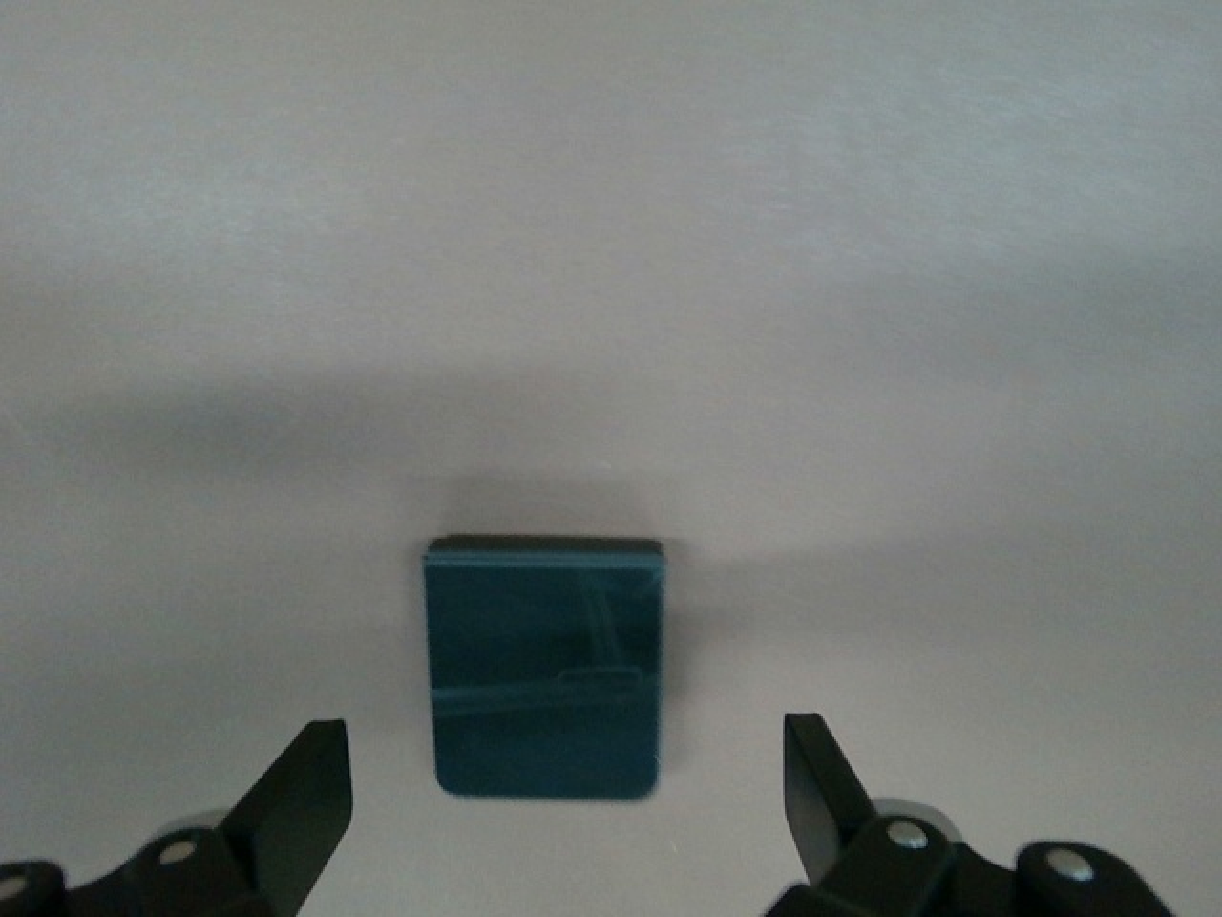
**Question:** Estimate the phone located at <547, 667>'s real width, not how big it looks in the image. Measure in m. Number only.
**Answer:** 0.069

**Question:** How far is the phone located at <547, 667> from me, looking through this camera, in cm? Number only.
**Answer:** 21.7

